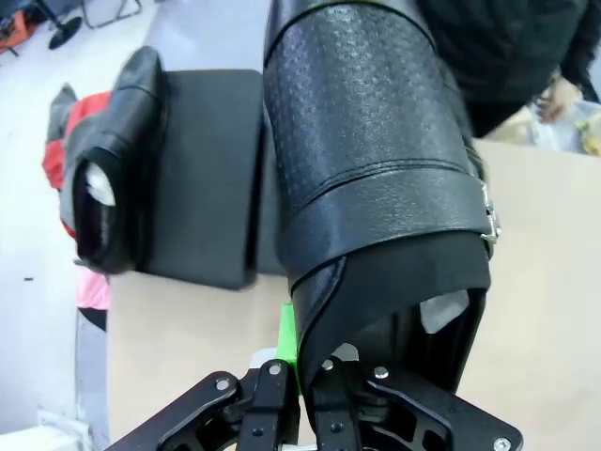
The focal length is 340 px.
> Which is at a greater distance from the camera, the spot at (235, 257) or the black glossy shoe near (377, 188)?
spot at (235, 257)
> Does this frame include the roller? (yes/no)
No
